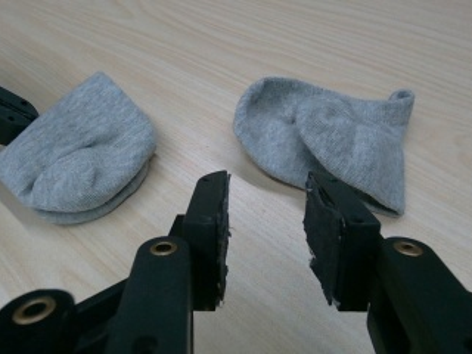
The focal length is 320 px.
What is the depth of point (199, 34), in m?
0.268
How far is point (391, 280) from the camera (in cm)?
6.2
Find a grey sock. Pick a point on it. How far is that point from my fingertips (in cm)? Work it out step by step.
Where the fingertips would meet: pixel (265, 195), depth ~ 11.2 cm
Grey sock: pixel (75, 157), depth ~ 17.3 cm
Ahead = object depth - fingertip depth = 17.3 - 11.2 = 6.1 cm
Right of the fingertips ~ -9.8 cm
Down from the fingertips ~ -1.7 cm
Straight-line distance = sqrt(ahead**2 + right**2 + down**2) = sqrt(6.1**2 + (-9.8)**2 + (-1.7)**2) = 11.7 cm
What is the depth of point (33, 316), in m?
0.055
